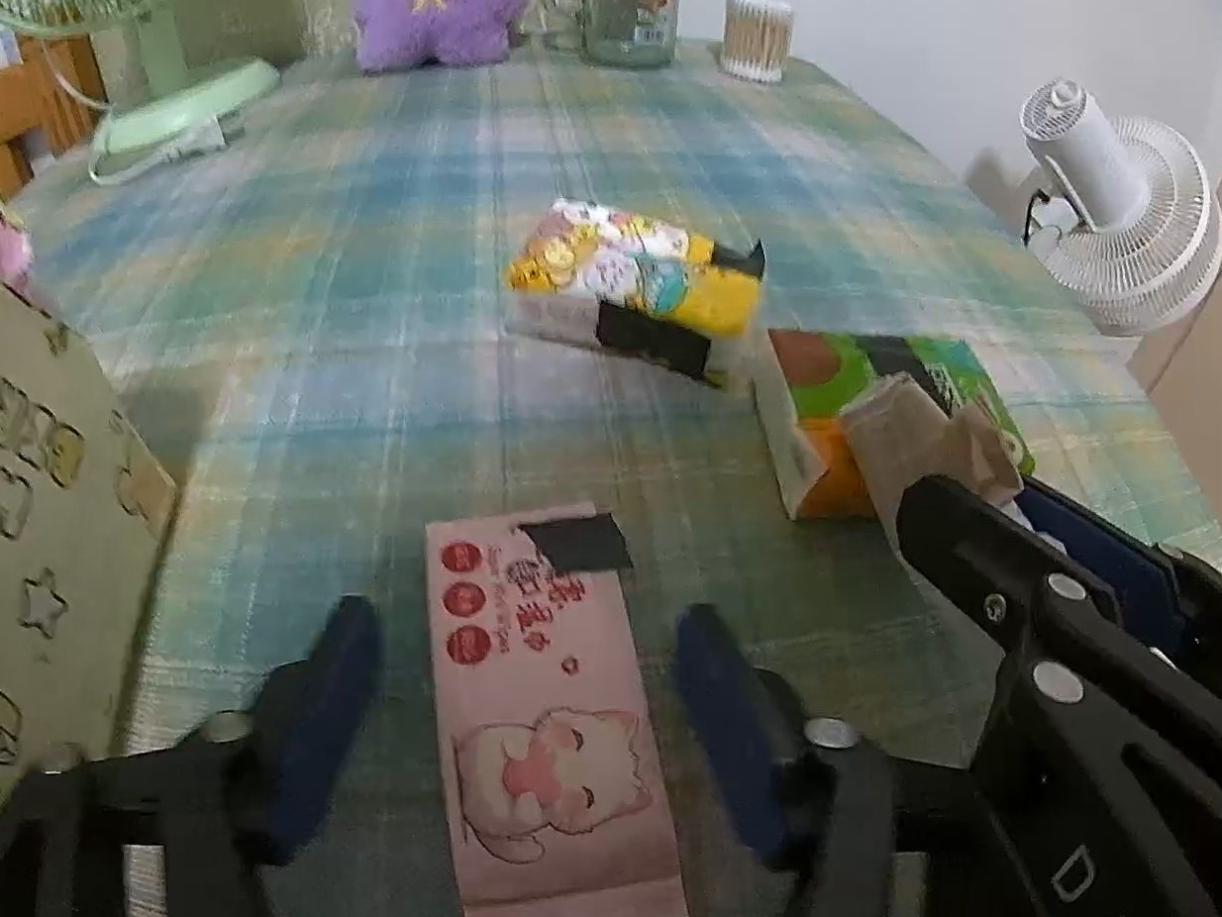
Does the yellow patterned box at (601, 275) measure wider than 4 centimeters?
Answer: yes
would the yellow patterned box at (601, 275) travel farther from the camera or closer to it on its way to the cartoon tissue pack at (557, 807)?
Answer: closer
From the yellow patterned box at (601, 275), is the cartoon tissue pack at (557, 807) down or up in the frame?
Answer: down
